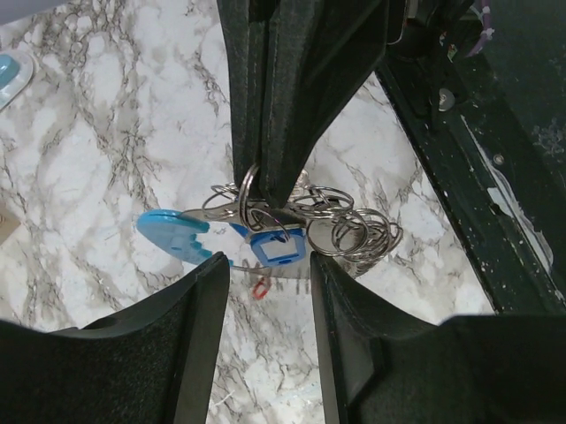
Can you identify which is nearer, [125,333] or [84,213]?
[125,333]

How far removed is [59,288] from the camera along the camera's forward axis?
398 mm

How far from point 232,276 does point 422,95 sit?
315 millimetres

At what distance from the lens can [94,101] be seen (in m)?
0.452

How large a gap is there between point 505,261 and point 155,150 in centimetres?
42.9

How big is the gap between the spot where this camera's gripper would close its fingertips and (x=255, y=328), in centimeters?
25.1

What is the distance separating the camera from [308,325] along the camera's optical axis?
0.374 m

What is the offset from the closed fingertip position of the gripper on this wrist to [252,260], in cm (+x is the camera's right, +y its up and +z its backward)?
(-3.1, -3.1, -24.5)

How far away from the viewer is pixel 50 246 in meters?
0.410

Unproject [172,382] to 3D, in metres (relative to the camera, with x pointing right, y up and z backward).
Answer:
(-0.024, -0.035, -0.073)

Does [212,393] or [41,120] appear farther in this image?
[41,120]

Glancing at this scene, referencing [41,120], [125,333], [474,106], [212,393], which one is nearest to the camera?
[125,333]

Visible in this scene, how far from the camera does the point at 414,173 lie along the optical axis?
40.6 centimetres

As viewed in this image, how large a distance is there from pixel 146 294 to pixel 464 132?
0.419 meters

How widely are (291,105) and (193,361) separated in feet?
0.240

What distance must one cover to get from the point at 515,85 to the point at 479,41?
72 mm

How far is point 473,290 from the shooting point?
1.226ft

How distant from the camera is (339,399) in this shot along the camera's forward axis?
0.079 metres

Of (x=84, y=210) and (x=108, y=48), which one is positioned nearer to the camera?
(x=84, y=210)

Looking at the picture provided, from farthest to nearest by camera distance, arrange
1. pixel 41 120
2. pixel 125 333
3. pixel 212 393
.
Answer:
pixel 41 120
pixel 212 393
pixel 125 333

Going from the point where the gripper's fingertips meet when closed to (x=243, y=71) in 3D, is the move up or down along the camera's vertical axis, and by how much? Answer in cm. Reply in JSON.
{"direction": "up", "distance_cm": 5.9}

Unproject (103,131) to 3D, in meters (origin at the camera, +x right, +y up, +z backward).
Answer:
(-0.234, 0.110, -0.441)

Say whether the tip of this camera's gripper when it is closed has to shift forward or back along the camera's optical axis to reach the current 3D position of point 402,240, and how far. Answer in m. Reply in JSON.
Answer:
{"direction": "forward", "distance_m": 0.241}

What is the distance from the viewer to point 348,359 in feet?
0.223

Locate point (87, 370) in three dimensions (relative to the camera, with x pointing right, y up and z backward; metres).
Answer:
(-0.028, -0.021, -0.048)

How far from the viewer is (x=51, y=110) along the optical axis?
45.2cm

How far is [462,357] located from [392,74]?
46.0 centimetres
